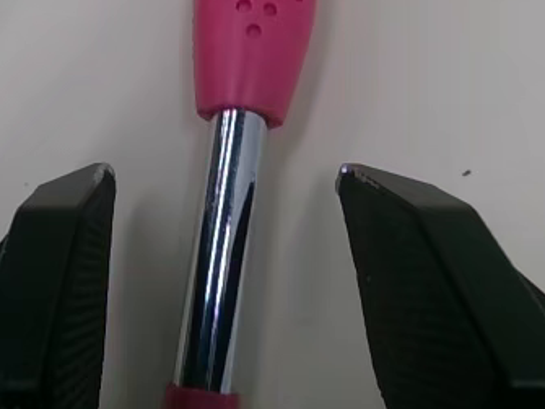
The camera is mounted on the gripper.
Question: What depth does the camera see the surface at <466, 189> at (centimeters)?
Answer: 10.9

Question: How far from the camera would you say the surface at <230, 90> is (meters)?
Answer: 0.107

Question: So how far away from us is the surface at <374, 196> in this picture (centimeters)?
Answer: 9.5

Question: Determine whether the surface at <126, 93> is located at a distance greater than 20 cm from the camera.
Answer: no

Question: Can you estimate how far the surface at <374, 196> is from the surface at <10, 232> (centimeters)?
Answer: 5.1

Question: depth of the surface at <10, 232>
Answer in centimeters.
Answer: 7.5

